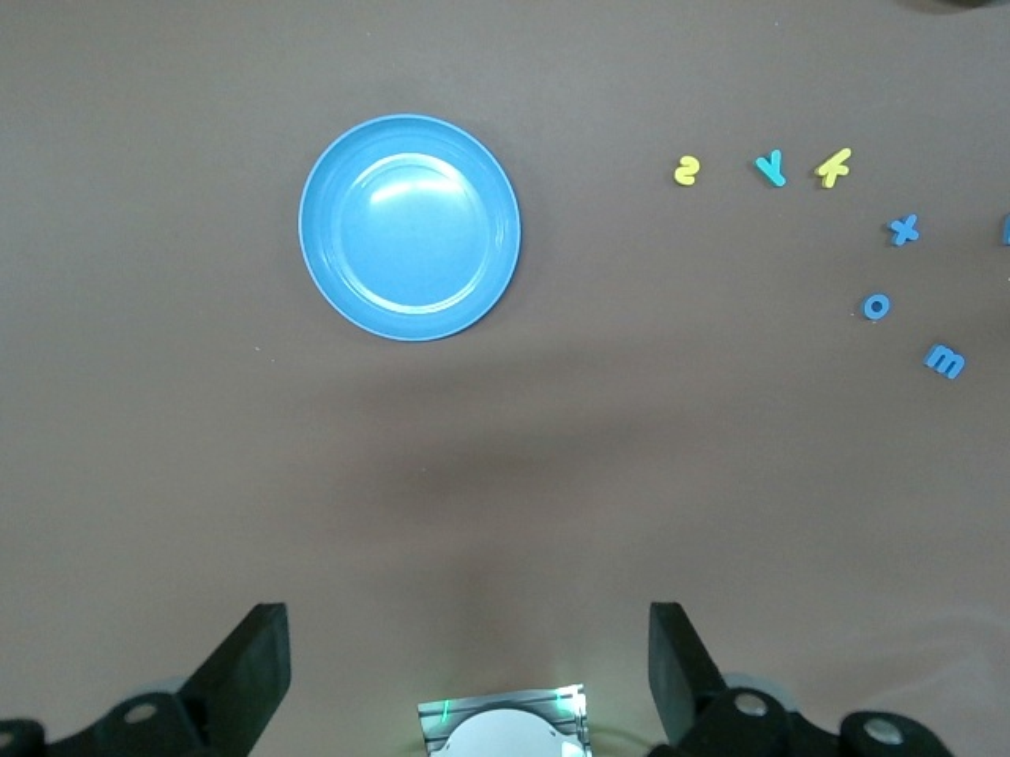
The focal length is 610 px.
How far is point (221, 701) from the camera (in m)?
0.116
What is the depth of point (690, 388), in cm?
61.7
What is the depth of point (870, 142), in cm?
55.9
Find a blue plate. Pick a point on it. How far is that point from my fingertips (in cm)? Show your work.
Where the fingertips would meet: pixel (471, 616), depth ≈ 16.4 cm
Blue plate: pixel (407, 220), depth ≈ 56.0 cm
Forward = object depth − fingertip depth = 56.0 − 16.4 = 39.6 cm
Right of the fingertips ≈ -8.3 cm
Down from the fingertips ≈ -21.4 cm
Total distance = √(forward² + right² + down²) = √(39.6² + (-8.3)² + (-21.4)²) = 45.8 cm
